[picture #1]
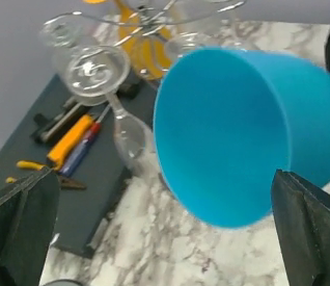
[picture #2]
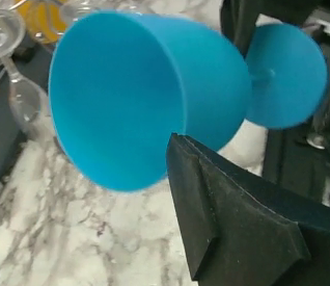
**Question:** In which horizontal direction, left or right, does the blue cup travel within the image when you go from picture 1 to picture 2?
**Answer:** Left.

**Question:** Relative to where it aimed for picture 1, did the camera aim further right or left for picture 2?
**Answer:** Right.

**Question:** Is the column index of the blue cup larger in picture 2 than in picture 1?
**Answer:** No.

